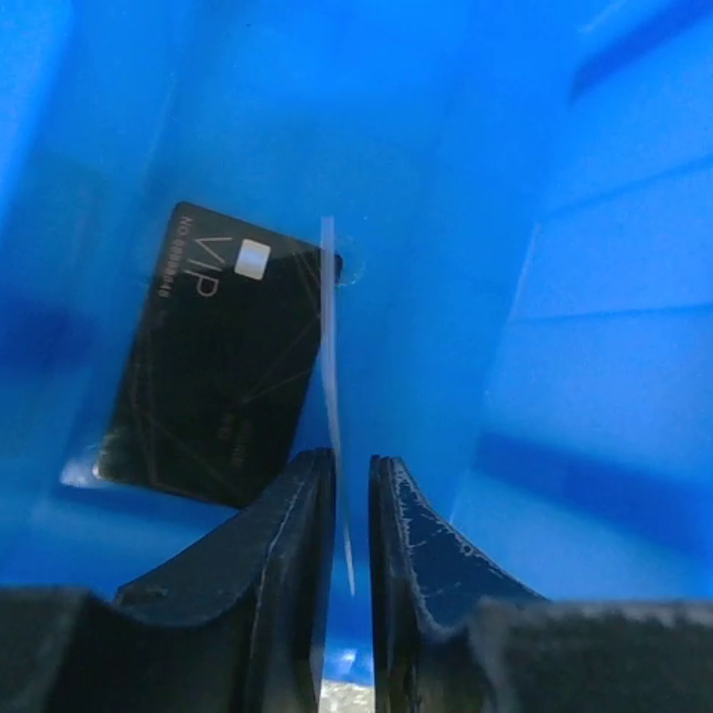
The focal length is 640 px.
[request] If you push the black VIP card at 220,364 toward the centre of the photo, on which side of it are you, right or left?
[reply] Left
[request] Turning the camera which way, left or right, would fail to move the black VIP card at 220,364 toward the centre of the frame?
[reply] Right
